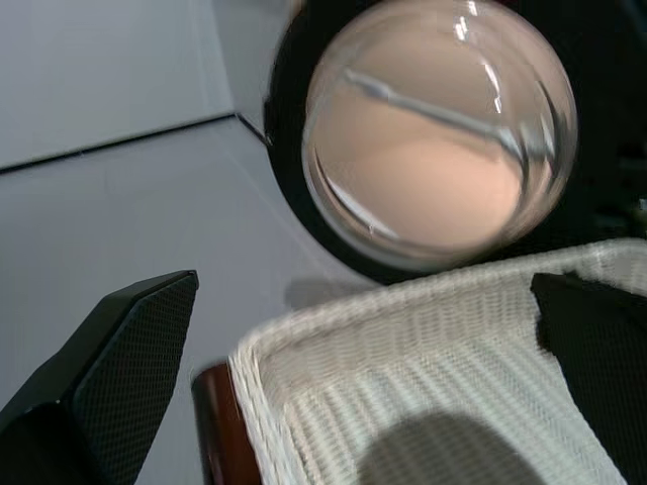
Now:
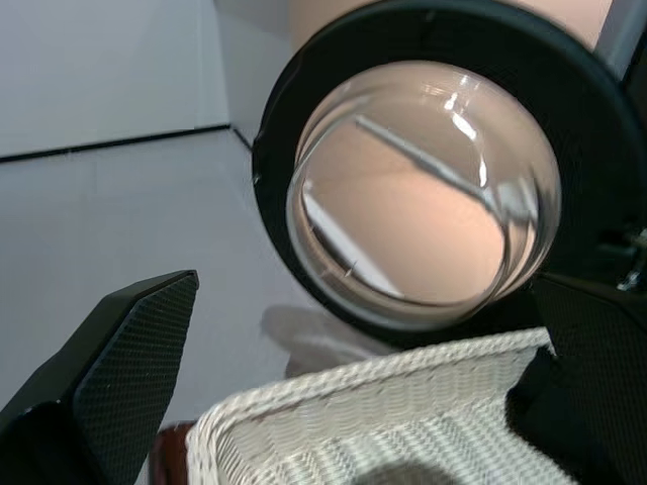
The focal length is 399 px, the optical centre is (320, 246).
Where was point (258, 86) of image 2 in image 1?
[260, 68]
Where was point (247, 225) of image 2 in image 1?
[261, 207]
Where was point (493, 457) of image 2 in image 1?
[532, 379]
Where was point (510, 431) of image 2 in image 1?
[543, 353]
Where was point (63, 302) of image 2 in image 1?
[91, 293]
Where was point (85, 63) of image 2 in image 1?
[88, 63]
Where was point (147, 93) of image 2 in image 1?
[151, 88]
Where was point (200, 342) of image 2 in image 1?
[227, 319]
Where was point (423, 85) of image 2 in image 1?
[429, 18]
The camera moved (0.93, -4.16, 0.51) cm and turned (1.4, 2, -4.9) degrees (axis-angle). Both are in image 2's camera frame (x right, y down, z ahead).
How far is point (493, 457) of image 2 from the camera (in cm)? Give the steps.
Match in image 1: (532, 379)
Lens distortion: small
Without the rotation = (532, 379) rotated by (-1.4, -2, 4.9) degrees = (504, 404)
Shift in y = 404 - 457 = -53 px
Pixels from centre = 404 - 246 = 158 px
Depth = (focal length * move down - pixels from centre * move ahead) / shift = (399 * (-4.16) - 158 * 0.51) / (-53) = (-1659.84 - 80.58) / (-53) = -1740.42 / (-53) = 32.8 cm
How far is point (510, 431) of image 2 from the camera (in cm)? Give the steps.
Match in image 1: (543, 353)
Lens distortion: small
Without the rotation = (543, 353) rotated by (-1.4, -2, 4.9) degrees = (516, 379)
Shift in y = 379 - 431 = -52 px
Pixels from centre = 379 - 246 = 133 px
Depth = (focal length * move down - pixels from centre * move ahead) / shift = (399 * (-4.16) - 133 * 0.51) / (-52) = (-1659.84 - 67.83) / (-52) = -1727.67 / (-52) = 33.2 cm
